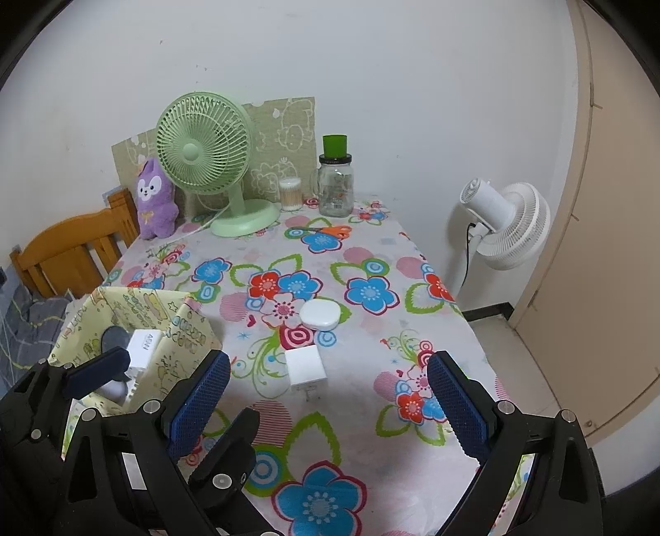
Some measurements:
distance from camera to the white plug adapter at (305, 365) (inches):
10.3
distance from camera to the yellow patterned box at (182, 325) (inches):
8.7
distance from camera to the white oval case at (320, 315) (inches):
12.8
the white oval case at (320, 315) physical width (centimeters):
5.4
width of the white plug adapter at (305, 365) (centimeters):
3.8
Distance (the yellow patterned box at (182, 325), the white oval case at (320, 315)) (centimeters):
17.1
